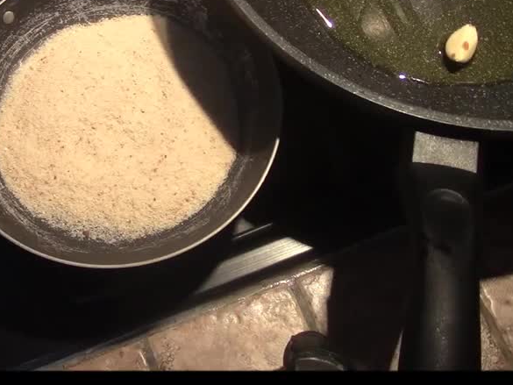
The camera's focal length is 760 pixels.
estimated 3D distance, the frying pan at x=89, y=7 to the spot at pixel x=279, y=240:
7.7 in
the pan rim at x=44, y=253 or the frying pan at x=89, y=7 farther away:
The frying pan
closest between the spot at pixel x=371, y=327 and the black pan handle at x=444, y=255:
The black pan handle at x=444, y=255
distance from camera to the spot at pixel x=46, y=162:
18.7 in
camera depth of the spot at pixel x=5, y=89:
19.2 in
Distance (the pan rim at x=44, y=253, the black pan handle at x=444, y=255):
8.6 in
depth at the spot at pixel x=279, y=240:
18.9 in
